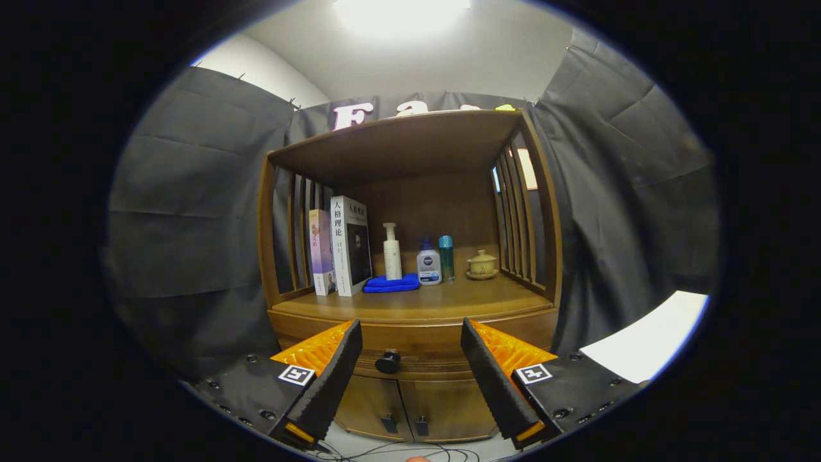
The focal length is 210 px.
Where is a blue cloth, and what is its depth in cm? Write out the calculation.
Position in the image: (377, 286)
Endpoints: (365, 286), (418, 281)
Apparent size = √((418 − 365)² + (286 − 281)²) = 53 px
Physical size ≈ 13.1 cm
Distance from the camera = focal length × physical size ÷ apparent size = 210 × 13.1 ÷ 53 = 51.9 cm
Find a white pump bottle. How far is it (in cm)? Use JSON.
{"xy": [392, 244], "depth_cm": 56.2}
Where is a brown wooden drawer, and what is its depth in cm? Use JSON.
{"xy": [426, 344], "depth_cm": 28.9}
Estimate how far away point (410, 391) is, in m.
0.286
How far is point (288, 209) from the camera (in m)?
0.450
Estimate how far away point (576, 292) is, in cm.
79.7
